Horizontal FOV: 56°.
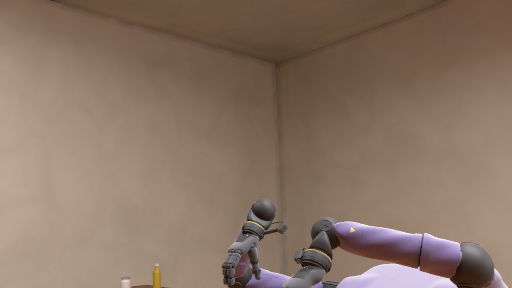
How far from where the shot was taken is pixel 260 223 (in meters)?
1.335

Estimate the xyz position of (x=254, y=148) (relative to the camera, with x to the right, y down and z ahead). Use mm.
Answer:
(-16, 47, 4964)

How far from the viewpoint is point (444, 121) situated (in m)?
3.852

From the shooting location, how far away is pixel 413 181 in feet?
13.143

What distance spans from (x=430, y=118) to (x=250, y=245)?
306.9 centimetres

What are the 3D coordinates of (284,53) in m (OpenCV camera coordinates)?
(0.300, -0.953, 5.044)

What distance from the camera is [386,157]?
421.6cm

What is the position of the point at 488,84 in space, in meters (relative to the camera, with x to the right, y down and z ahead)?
(1.759, -0.450, 3.622)

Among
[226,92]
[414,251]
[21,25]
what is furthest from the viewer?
[226,92]

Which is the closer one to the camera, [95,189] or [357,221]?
[95,189]

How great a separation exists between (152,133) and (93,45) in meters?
0.869

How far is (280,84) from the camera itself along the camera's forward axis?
527.8cm

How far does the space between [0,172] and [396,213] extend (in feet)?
10.149

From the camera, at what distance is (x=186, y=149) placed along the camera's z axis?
4.382 metres

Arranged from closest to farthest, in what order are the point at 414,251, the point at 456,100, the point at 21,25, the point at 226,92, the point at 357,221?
the point at 414,251 → the point at 21,25 → the point at 456,100 → the point at 357,221 → the point at 226,92

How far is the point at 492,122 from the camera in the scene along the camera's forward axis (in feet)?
11.733

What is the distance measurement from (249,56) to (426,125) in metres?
2.022

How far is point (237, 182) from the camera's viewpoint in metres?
4.742

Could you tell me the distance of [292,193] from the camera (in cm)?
500.4

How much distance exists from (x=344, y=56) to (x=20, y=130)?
2.927 meters

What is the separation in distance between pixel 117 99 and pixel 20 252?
4.560 ft

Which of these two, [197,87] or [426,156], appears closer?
[426,156]

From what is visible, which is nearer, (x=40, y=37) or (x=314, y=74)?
(x=40, y=37)
